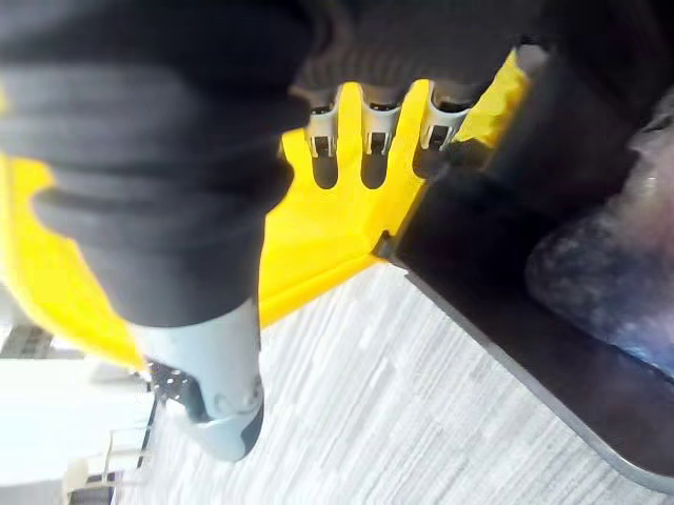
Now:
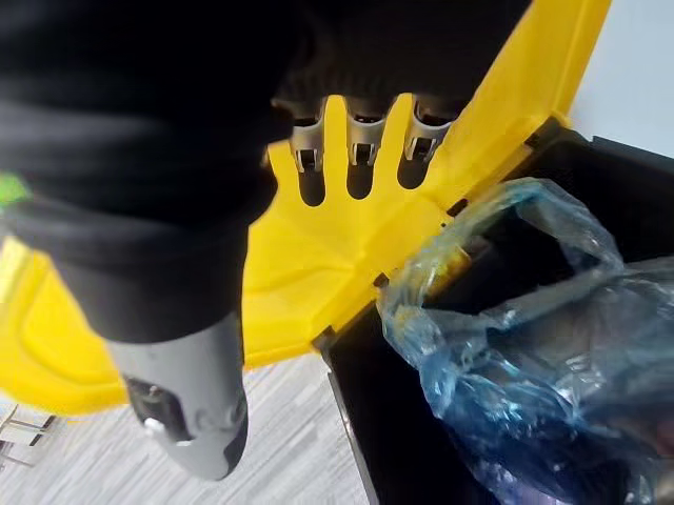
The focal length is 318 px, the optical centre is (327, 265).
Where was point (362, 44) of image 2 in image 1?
on the gripper
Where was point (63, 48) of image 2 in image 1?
on the gripper
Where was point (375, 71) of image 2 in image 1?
on the gripper
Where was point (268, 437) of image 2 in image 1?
[346, 385]
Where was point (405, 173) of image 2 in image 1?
on the gripper
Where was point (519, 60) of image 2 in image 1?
out of view
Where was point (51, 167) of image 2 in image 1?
on the gripper
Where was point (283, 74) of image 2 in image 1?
on the gripper
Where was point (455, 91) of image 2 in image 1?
on the gripper
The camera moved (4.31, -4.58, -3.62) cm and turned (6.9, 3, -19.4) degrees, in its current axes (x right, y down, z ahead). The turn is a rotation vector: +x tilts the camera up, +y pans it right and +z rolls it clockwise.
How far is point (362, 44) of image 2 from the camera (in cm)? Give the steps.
In image 1: it moves with the camera, so can't triangulate
Depth by eye ≈ 4.9 cm
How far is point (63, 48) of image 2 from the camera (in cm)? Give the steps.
In image 1: it moves with the camera, so can't triangulate
Depth by eye ≈ 2.9 cm
